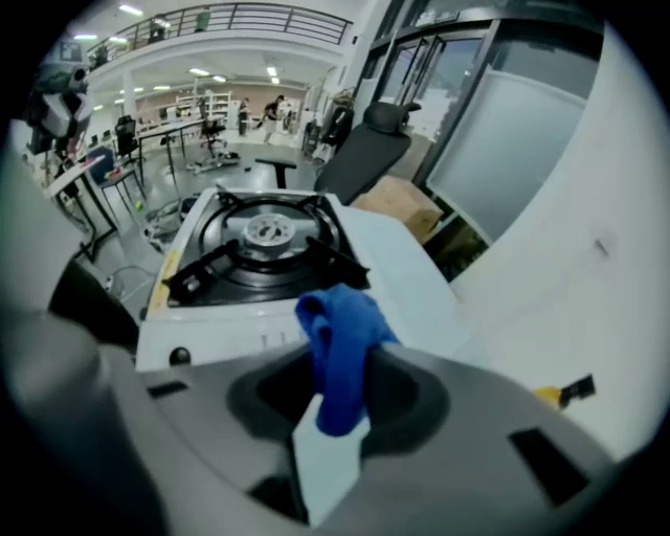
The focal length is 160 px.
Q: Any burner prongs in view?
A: Yes.
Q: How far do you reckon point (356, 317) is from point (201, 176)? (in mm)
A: 2807 mm.
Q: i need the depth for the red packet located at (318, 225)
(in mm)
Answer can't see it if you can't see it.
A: can't see it
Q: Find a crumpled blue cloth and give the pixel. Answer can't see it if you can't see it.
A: (338, 336)
